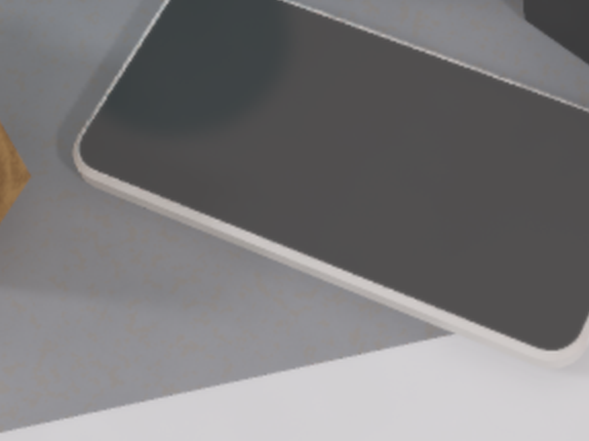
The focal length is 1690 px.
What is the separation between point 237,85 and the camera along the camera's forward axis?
460mm

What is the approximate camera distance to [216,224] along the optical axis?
44.2 centimetres

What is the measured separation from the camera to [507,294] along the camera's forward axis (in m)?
0.420

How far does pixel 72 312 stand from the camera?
44.4 centimetres

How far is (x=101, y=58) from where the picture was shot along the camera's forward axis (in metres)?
0.479
